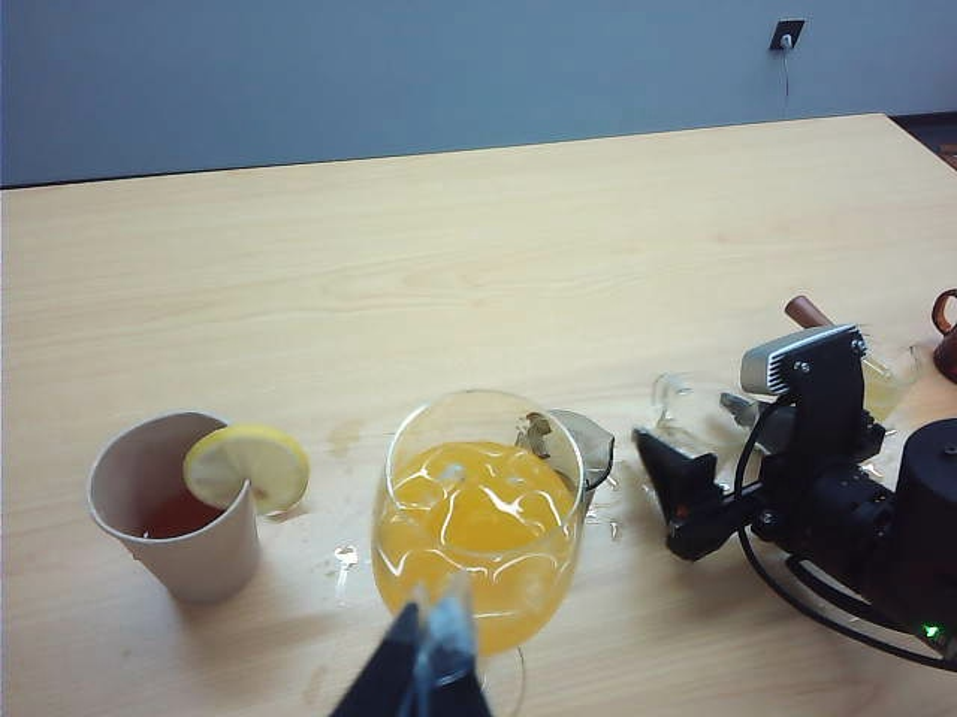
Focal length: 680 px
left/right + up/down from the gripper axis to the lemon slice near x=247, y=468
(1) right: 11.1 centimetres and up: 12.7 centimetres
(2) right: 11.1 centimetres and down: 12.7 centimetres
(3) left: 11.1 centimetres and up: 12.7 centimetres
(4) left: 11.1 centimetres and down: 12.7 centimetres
(4)
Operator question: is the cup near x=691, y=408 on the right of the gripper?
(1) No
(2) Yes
(2)
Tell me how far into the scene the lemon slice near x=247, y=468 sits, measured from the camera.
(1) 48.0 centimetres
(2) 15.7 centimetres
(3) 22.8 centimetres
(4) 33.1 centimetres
(4)
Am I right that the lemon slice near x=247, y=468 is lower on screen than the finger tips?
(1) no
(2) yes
(1)
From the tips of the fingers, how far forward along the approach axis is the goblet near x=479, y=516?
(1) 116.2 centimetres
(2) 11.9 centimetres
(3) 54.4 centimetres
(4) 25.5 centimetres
(2)
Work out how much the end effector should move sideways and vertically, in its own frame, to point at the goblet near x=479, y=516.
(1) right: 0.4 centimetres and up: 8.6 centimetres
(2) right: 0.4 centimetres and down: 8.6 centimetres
(2)
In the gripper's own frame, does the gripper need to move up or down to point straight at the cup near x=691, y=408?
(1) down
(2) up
(1)
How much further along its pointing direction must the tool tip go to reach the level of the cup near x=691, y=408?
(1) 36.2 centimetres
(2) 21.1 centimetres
(1)
